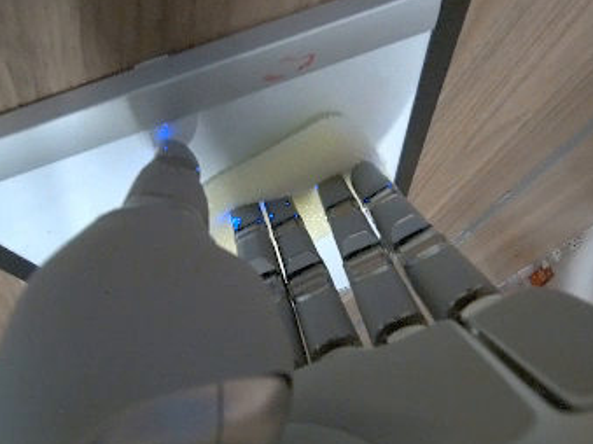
How far is the sponge at (303, 147) away from pixel (410, 140) in m? Just the number. -> 0.064
How far apart are the whiteboard at (86, 159) and pixel (326, 292) in real space, point to point in m? Just the number. -> 0.092
Which is farther away in this picture, pixel (121, 299) or the sponge at (303, 147)? -> sponge at (303, 147)
Which of pixel (410, 140) or the whiteboard at (86, 159) is the shorter distance from the camera? -> whiteboard at (86, 159)
Give the 3D distance separating pixel (121, 299) and pixel (497, 411). I need it in m. Just the number. -> 0.054
How far does the camera sit from pixel (522, 172) in m? Just the number. -> 0.261
Is the camera closer to pixel (326, 292) than to pixel (497, 411)? Write 1 for yes and 0 for no. -> 0
Which is farther from the spot the photo was taken from, pixel (523, 348) or pixel (315, 138)? -> pixel (315, 138)
